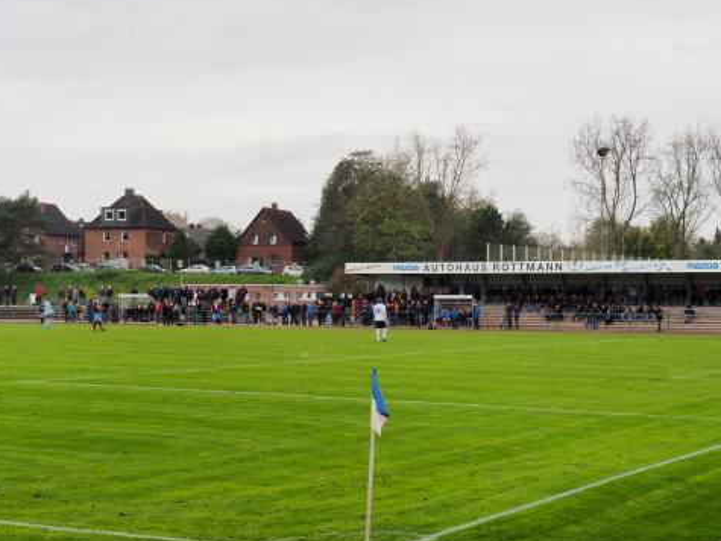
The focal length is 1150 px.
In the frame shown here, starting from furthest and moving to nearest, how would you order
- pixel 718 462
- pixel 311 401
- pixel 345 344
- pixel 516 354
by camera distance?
pixel 345 344, pixel 516 354, pixel 311 401, pixel 718 462

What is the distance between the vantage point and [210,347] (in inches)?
1647

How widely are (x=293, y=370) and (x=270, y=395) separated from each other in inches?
273

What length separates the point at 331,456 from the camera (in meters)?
15.8

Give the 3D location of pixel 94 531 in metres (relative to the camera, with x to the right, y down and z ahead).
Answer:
(-2.61, 2.56, 11.29)

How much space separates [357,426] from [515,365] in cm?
1500

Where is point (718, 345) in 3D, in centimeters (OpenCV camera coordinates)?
(1418, 298, 4517)

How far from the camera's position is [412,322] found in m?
70.4

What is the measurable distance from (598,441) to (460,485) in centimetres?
448

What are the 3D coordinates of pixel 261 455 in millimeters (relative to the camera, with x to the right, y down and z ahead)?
(-1370, 2563, 15932)

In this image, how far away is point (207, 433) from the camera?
1803 centimetres

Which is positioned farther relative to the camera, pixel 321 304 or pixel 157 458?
pixel 321 304

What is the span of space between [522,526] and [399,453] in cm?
487

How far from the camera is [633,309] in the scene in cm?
6880

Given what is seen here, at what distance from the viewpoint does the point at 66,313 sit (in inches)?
2921

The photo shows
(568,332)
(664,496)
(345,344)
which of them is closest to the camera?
(664,496)

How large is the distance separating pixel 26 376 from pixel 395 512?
18269 millimetres

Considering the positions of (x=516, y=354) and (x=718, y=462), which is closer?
(x=718, y=462)

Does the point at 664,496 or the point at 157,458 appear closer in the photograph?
the point at 664,496

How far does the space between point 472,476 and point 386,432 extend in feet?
13.0

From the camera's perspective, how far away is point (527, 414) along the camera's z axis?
68.3 ft

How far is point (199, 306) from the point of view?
73135 mm

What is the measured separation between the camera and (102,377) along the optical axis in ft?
91.1
